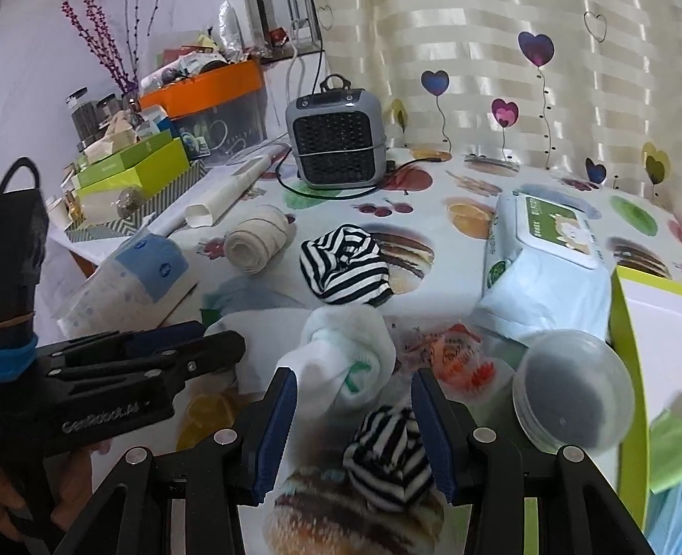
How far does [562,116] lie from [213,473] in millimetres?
607

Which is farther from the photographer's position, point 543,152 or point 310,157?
point 543,152

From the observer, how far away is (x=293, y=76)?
0.58 metres

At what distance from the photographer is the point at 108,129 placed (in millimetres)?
645

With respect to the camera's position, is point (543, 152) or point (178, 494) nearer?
point (178, 494)

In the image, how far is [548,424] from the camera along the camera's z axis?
9.9 centimetres

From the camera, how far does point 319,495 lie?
0.14 metres

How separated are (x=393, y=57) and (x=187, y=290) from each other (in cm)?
48.0

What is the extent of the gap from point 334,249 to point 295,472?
174mm

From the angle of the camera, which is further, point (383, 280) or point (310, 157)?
point (310, 157)

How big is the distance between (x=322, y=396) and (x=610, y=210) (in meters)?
0.45

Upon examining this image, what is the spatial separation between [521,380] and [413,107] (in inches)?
19.53

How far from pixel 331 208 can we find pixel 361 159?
7.2 centimetres

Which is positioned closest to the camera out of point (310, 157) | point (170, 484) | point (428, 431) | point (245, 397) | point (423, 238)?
point (170, 484)

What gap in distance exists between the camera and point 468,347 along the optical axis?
0.545ft

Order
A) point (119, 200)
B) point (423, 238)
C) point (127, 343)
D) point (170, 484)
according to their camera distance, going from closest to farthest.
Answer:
point (170, 484)
point (127, 343)
point (423, 238)
point (119, 200)

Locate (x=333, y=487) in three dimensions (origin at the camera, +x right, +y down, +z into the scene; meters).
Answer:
(-0.005, 0.116, 0.145)

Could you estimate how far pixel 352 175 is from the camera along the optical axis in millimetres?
382

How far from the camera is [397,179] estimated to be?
41.3cm

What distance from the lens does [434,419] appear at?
8.3cm

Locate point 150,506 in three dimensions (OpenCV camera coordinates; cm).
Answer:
(-4.6, 5.3, 4.8)

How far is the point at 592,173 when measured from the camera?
387 millimetres

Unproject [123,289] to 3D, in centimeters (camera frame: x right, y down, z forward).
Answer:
(-19.0, 0.7, 22.2)
